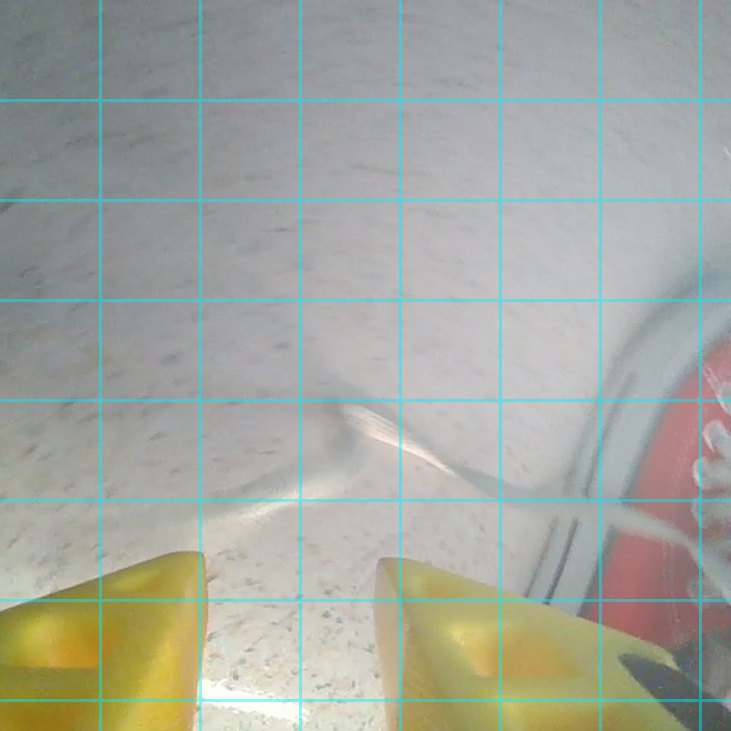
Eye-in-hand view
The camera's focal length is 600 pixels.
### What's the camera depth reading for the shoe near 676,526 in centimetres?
24.1 centimetres

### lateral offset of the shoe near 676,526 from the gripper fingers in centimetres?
15.7 centimetres right

